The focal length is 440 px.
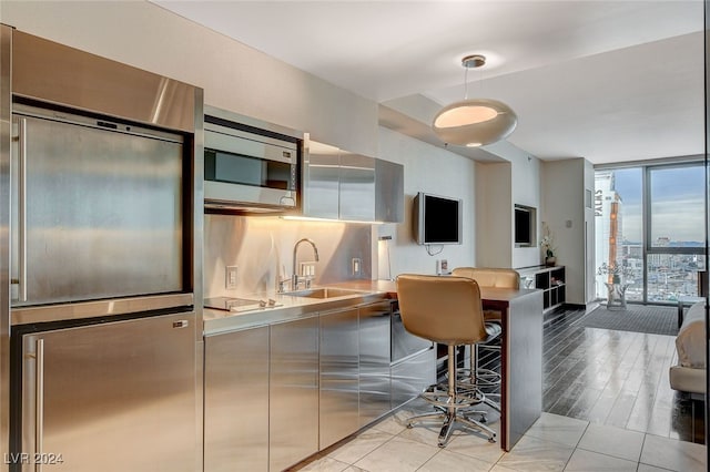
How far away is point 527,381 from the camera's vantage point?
9.50ft

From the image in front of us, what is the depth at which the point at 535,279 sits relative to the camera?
284 inches

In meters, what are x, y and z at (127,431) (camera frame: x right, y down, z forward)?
(-0.84, 0.72, 1.62)

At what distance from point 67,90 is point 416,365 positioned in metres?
2.82

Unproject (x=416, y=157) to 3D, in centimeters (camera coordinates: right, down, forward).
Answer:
(73, -92, 520)

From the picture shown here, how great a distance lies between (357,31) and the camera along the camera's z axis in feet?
8.27

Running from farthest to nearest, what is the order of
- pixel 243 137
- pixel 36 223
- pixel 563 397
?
1. pixel 563 397
2. pixel 243 137
3. pixel 36 223

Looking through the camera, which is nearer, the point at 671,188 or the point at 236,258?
the point at 236,258

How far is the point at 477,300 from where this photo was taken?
8.26ft

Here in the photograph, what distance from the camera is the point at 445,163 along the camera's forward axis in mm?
5867

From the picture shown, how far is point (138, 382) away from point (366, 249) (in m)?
2.36

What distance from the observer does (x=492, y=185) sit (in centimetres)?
695

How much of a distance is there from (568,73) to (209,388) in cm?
393

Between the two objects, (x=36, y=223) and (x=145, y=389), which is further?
(x=145, y=389)

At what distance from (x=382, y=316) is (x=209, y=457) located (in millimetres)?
1408

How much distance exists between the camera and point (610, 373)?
4.15 metres

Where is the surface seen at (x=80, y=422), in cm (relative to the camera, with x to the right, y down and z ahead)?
(-93, 63, 149)

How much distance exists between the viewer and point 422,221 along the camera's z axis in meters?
4.93

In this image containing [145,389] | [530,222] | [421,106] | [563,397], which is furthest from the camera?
[530,222]

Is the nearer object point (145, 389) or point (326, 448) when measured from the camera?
point (145, 389)

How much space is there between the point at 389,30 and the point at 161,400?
86.4 inches

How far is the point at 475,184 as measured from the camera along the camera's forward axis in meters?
6.86

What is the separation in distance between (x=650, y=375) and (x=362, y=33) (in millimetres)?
3999
